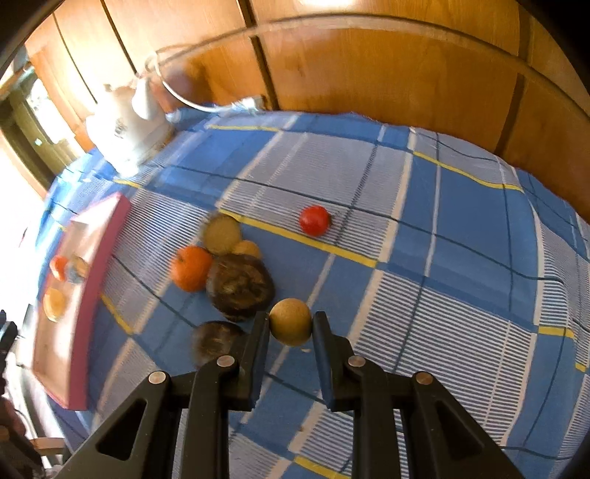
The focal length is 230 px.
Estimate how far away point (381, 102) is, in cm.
25.6
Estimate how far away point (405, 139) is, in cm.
22.8
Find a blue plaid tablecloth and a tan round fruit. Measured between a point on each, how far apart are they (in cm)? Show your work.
Blue plaid tablecloth: pixel (461, 228), depth ≈ 16.5 cm
Tan round fruit: pixel (290, 321), depth ≈ 11.0 cm
Offset in the image plane ≈ 16.8 cm
Depth offset = 16.5 − 11.0 = 5.5 cm
Straight-line distance = √(offset in the image plane² + depth offset²) = √(16.8² + 5.5²) = 17.7 cm
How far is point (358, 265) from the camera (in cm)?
17.1
